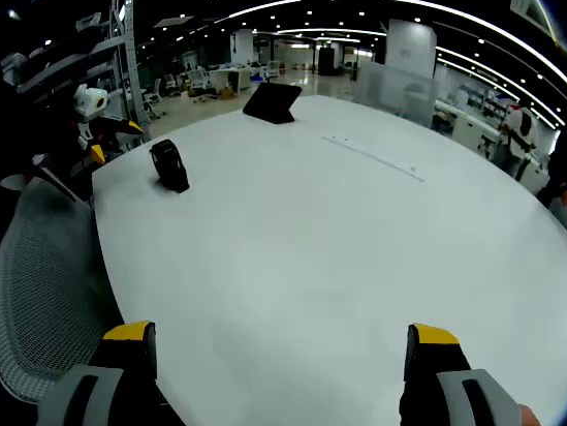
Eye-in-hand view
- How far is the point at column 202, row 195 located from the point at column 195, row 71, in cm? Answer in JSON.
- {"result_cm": 523.4}
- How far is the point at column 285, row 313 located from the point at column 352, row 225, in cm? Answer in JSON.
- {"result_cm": 16.4}
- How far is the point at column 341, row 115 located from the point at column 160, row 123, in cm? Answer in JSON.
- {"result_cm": 341.6}
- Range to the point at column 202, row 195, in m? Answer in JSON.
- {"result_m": 0.361}
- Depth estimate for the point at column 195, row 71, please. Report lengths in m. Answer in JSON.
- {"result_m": 4.010}
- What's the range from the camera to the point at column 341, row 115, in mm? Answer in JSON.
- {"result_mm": 748}
